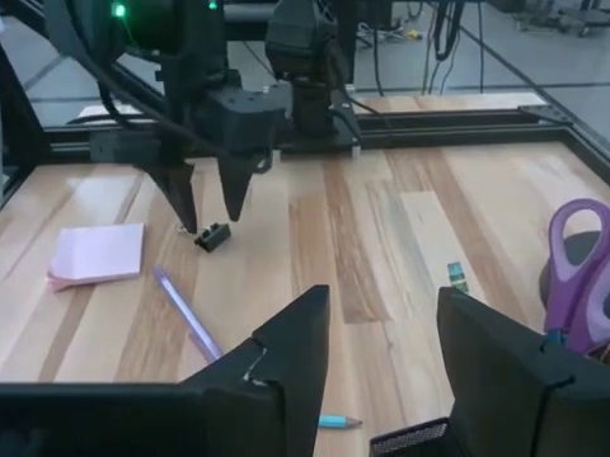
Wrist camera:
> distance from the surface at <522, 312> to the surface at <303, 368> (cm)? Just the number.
33.3
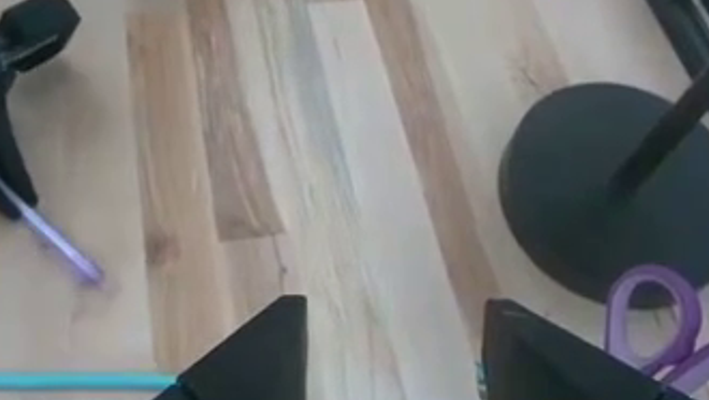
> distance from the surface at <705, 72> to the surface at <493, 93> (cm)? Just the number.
16.0
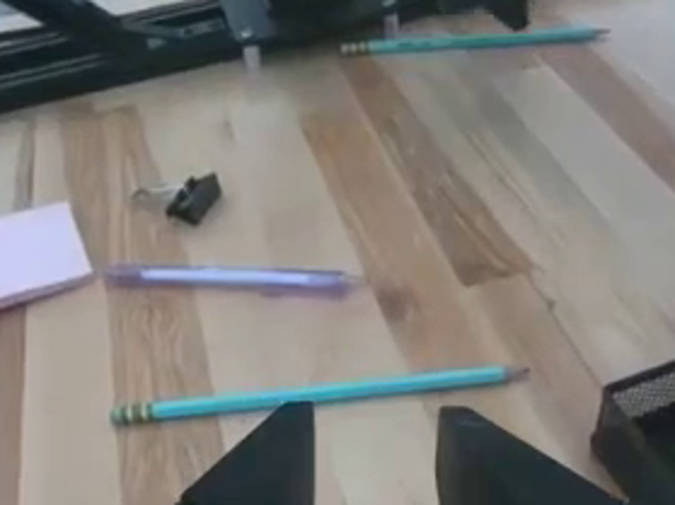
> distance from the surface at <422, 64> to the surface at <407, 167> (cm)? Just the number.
12.2
